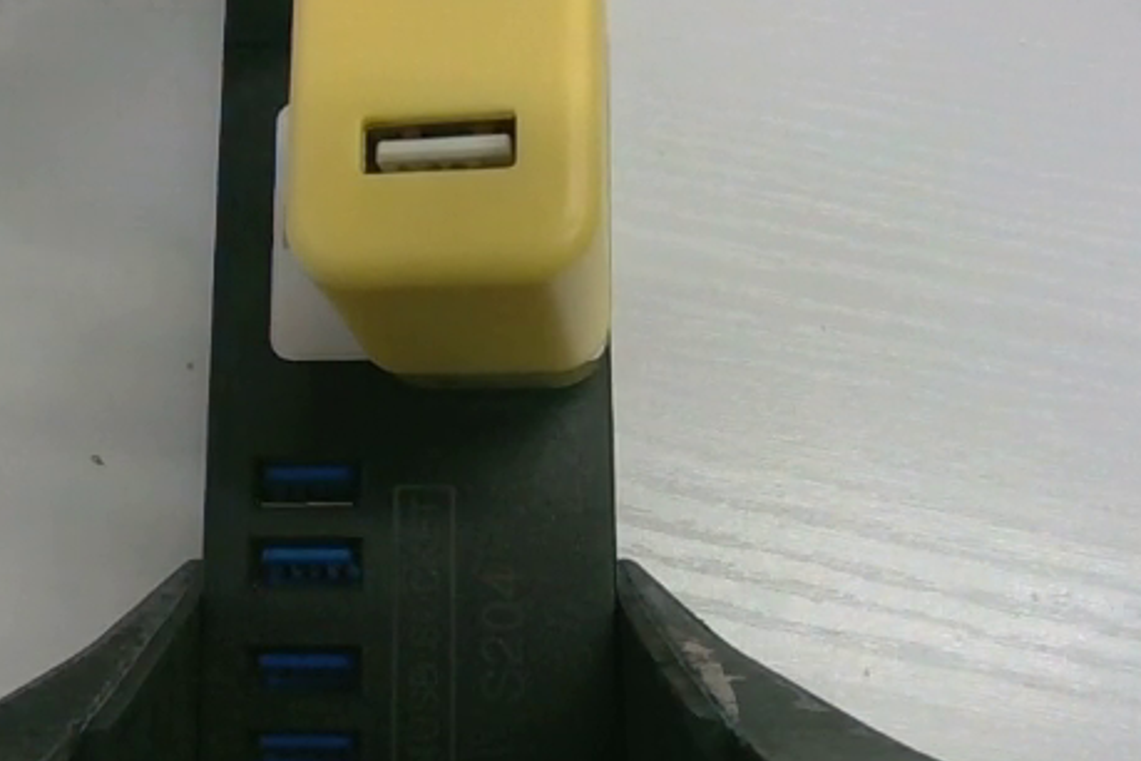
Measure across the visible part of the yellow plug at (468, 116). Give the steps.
True size: about 2.6 cm
Opposite edges: (292, 116), (605, 116)
Apparent size = 605 - 292 = 313 px
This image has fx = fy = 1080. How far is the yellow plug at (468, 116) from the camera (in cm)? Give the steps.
Distance = focal length * true size / apparent size = 1080 * 2.6 / 313 = 9.0 cm
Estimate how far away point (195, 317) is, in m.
0.173
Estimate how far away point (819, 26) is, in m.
0.184
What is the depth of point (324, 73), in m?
0.088
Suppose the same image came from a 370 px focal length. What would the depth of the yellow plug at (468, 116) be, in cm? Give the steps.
Distance = focal length * true size / apparent size = 370 * 2.6 / 313 = 3.1 cm
